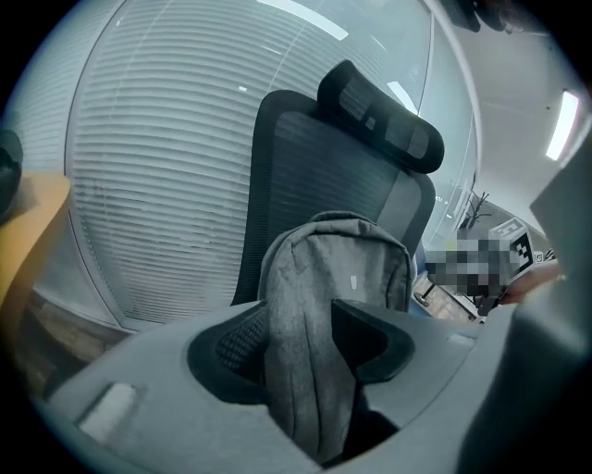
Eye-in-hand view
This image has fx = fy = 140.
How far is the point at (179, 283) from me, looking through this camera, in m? 0.339 m.
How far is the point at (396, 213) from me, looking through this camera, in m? 0.369 m.
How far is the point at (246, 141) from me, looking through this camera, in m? 0.270 m.
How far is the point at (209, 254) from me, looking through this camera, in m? 0.349 m.
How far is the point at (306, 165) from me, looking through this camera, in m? 0.268 m.
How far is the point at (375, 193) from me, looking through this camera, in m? 0.347 m.
